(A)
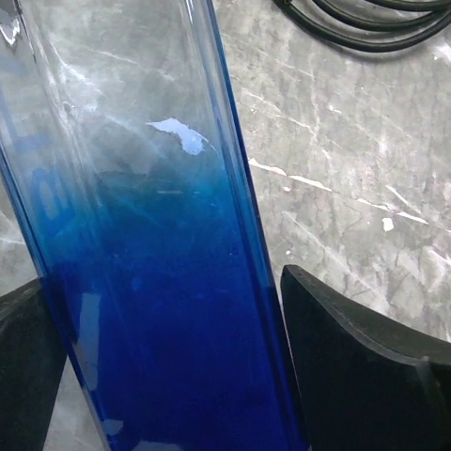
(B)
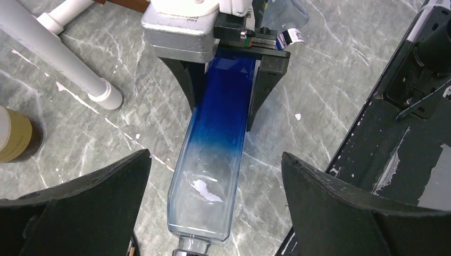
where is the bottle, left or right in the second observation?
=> Left
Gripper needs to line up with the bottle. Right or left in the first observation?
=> Left
